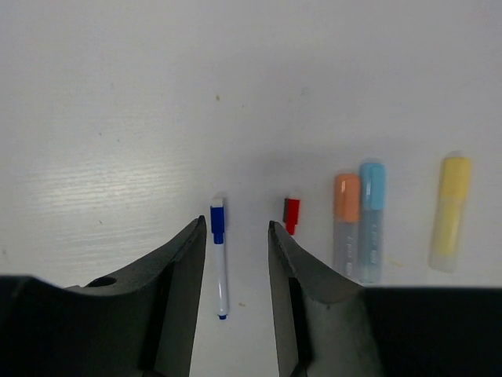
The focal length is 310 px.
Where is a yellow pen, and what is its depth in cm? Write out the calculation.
Pixel: (451, 214)
Edges: (439, 270), (458, 156)
Size in pixels = sqrt((458 - 439)**2 + (270 - 156)**2) = 116 px
True size ~ 12.0 cm
Distance from the camera = focal length * true size / size in pixels = 310 * 12.0 / 116 = 32.1 cm
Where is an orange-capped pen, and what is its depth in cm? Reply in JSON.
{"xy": [345, 224], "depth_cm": 29.5}
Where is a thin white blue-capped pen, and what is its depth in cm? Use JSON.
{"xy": [218, 263], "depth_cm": 28.6}
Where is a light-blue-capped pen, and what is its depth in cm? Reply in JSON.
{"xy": [370, 224], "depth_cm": 30.0}
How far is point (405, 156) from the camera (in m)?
0.314
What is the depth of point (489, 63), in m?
0.327
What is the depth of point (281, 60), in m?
0.290
